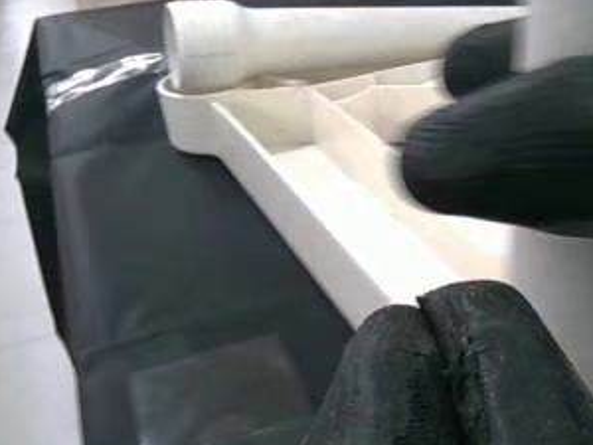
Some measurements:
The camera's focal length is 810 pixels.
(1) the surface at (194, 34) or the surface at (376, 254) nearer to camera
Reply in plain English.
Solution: The surface at (376, 254).
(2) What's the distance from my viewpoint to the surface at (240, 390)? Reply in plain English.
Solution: I'd say 28.0 centimetres.
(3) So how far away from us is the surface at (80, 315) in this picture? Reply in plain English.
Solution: It's 33.0 centimetres away.
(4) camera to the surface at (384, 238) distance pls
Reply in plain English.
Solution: Depth: 32.1 centimetres.
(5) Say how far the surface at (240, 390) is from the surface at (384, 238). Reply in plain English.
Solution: My estimate is 8.6 centimetres.
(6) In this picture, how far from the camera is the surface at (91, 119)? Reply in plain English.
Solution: Maybe 50.7 centimetres.
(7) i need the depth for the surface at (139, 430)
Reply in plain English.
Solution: About 27.0 centimetres from the camera.
